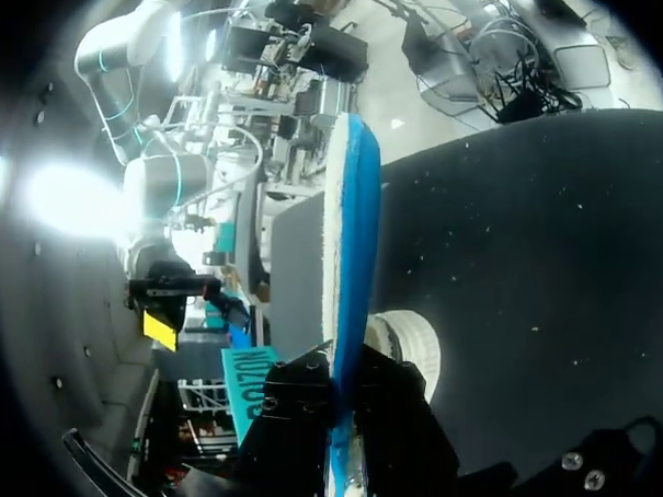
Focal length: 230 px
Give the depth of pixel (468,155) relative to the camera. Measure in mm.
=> 146 millimetres.
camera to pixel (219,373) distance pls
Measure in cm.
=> The camera is 148.5 centimetres from pixel (219,373).
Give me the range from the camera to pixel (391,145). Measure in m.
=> Roughly 1.278 metres.
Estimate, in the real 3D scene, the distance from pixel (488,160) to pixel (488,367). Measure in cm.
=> About 14.9 centimetres apart.
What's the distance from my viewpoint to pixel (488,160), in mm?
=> Around 131 millimetres.
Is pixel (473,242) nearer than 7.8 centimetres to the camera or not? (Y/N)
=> N
